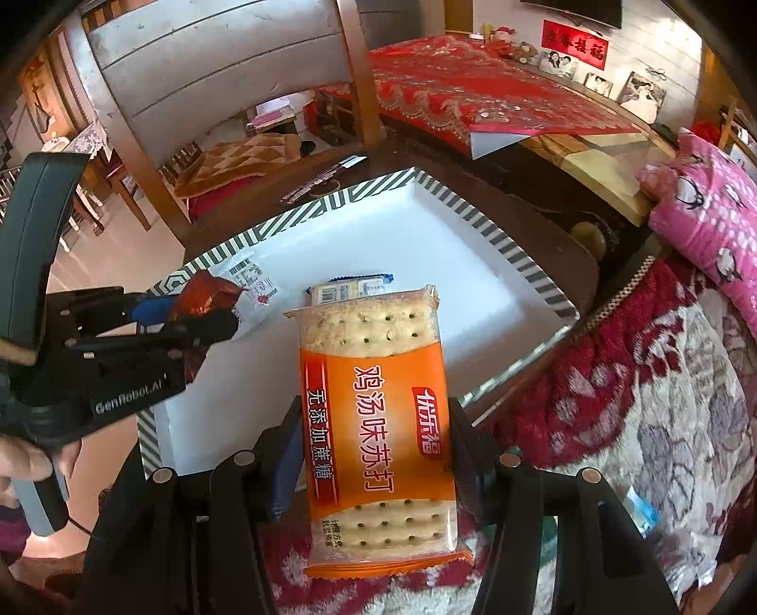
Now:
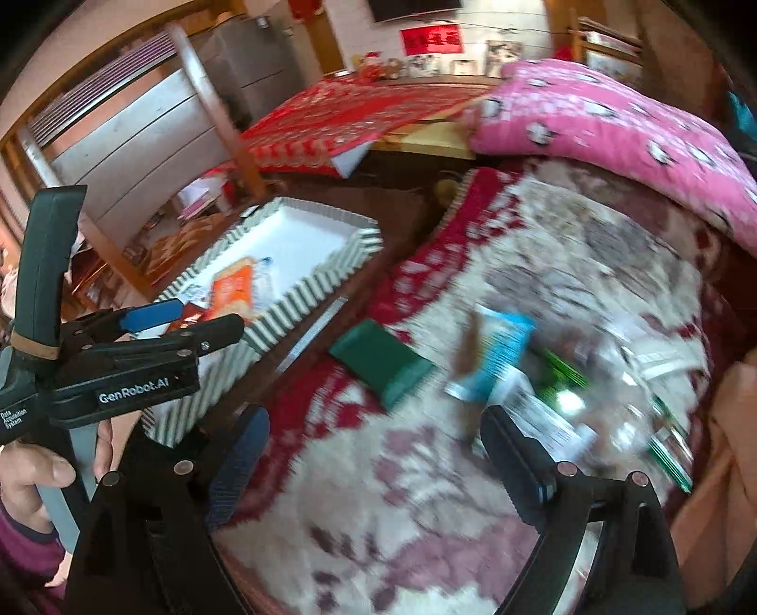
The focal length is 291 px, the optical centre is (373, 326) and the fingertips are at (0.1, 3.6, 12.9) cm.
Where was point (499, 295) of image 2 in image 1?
[644, 470]
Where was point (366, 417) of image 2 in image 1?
[475, 582]
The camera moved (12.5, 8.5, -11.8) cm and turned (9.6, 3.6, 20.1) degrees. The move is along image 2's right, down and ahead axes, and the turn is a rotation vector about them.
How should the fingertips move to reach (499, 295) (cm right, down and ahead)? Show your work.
Match in image 1: (644, 470)
Lens distortion: too large to triangulate
Depth by eye ≈ 24.7 cm
Right of the camera ≈ 11.5 cm
Down from the camera ≈ -2.8 cm
From the fingertips = (right, down, depth) − fingertips = (11.5, -2.8, 24.7) − (0.1, 3.6, 12.9) = (11.4, -6.4, 11.8) cm
If I closed now, would that point be between the fingertips? no
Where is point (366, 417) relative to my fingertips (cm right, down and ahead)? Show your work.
Match in image 1: (475, 582)
Lens distortion: too large to triangulate
Depth by eye ≈ 22.5 cm
Right of the camera ≈ -0.6 cm
Down from the camera ≈ 7.3 cm
From the fingertips = (right, down, depth) − fingertips = (-0.6, 7.3, 22.5) − (0.1, 3.6, 12.9) = (-0.7, 3.7, 9.6) cm
If I closed now, would that point be between the fingertips? no
